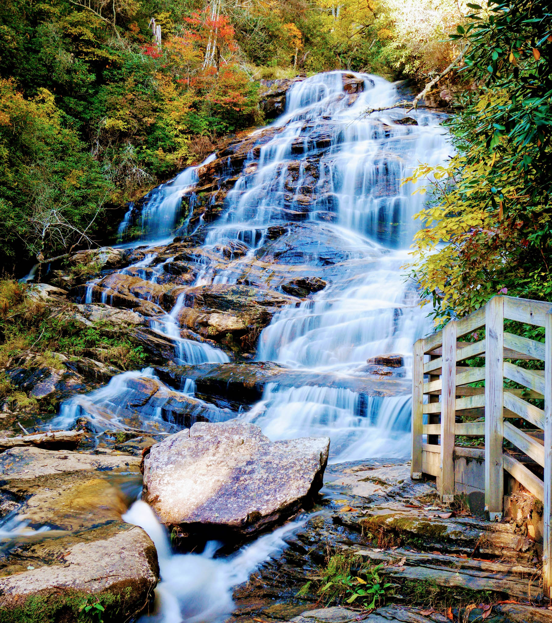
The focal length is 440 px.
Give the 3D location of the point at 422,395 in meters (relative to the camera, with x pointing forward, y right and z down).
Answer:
(5.23, 1.73, 0.99)

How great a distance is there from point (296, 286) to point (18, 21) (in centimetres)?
1765

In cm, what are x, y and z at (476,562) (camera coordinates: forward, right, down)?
(325, 147, 183)

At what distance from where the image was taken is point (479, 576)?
3045 millimetres

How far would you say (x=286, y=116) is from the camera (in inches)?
1021

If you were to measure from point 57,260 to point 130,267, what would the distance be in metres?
3.54

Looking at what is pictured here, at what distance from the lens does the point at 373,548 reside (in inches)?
149

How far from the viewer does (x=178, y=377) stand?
10625mm

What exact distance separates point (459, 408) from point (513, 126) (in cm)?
251

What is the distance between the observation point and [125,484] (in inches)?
212

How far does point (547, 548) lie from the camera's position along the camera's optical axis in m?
2.67

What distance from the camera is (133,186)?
2244 cm

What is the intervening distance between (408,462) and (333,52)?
3495cm

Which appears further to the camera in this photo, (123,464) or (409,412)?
(409,412)

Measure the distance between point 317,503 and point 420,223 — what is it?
14.7 m

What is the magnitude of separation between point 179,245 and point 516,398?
16.2 m

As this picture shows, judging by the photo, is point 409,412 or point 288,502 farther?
point 409,412

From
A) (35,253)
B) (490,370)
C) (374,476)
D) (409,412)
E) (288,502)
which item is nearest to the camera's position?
(490,370)

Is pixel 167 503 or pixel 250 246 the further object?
pixel 250 246

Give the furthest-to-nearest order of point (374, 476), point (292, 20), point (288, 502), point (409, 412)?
point (292, 20), point (409, 412), point (374, 476), point (288, 502)

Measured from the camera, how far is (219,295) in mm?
13805

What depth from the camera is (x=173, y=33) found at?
1133 inches

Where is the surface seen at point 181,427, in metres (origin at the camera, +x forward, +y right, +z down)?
(8.95, -1.90, 2.34)
